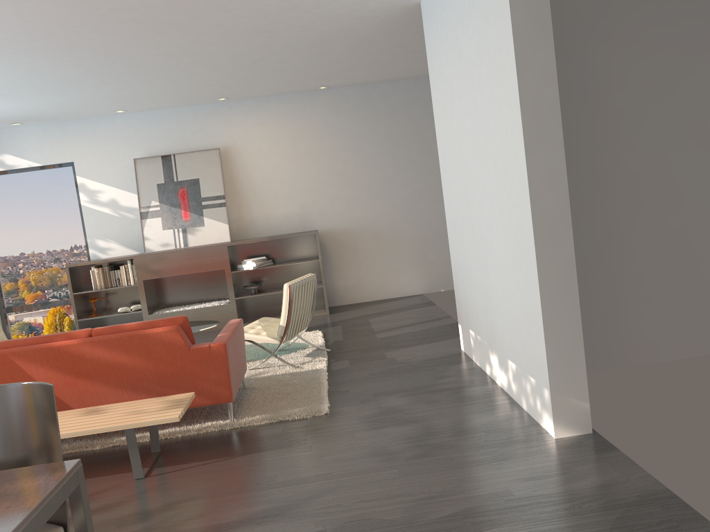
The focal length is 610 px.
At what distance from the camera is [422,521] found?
2782mm

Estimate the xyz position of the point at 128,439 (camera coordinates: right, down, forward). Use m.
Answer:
(-1.34, 1.06, 3.63)

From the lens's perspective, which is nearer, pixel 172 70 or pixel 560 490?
pixel 560 490

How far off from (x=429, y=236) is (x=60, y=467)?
744 cm

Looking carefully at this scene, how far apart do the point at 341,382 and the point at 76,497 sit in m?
3.16

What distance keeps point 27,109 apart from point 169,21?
3616 millimetres

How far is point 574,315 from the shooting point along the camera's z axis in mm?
3429

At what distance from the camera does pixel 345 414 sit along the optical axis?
14.3 ft

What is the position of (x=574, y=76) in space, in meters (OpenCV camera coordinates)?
(1.56, -1.31, 4.37)

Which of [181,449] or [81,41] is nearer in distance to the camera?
[181,449]

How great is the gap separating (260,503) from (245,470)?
462 millimetres

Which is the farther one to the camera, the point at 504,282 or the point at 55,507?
the point at 504,282

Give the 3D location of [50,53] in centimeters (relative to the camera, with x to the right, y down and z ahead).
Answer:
(-273, -185, 550)

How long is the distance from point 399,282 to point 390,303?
1.81 feet

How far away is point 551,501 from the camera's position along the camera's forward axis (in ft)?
9.23

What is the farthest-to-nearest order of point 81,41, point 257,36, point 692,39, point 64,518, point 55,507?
point 257,36, point 81,41, point 692,39, point 64,518, point 55,507

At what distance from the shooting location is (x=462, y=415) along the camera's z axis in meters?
4.03

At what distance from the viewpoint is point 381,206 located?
356 inches

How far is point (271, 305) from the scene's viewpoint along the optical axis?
8910 millimetres

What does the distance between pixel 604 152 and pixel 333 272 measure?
17.1ft

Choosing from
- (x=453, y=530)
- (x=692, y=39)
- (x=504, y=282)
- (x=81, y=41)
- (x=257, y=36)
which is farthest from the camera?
(x=257, y=36)

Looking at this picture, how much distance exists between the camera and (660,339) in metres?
4.57

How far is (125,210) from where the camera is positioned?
28.9 ft
